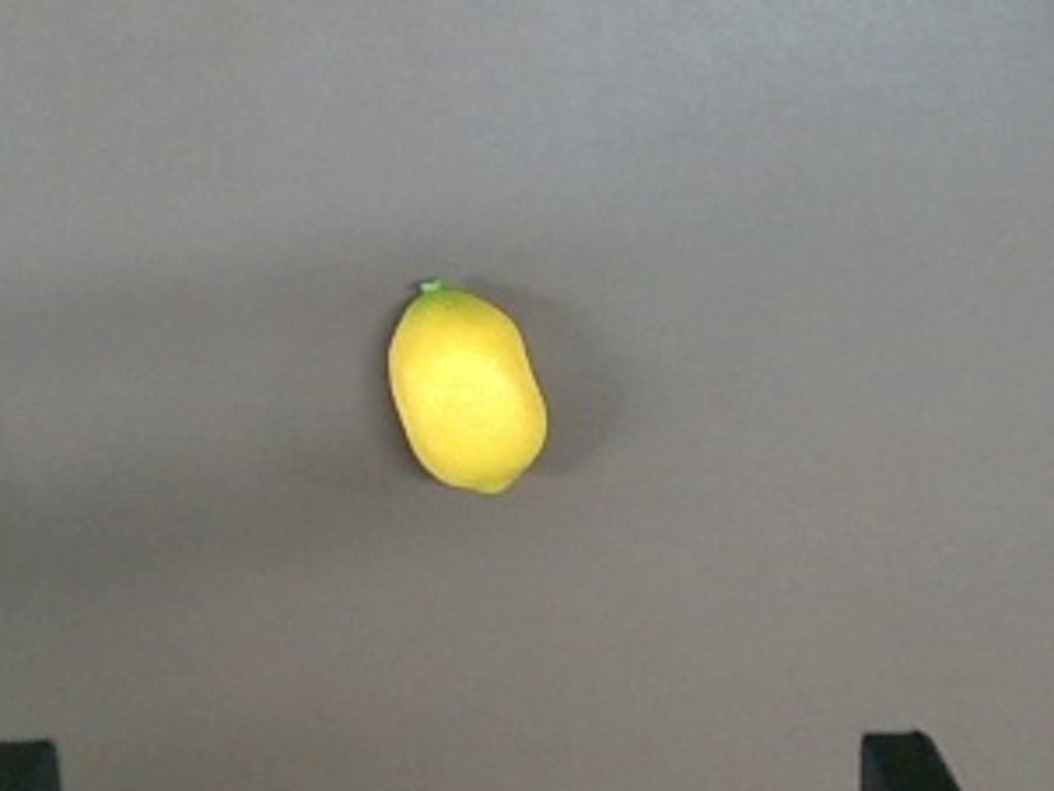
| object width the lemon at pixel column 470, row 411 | 5.7 centimeters |
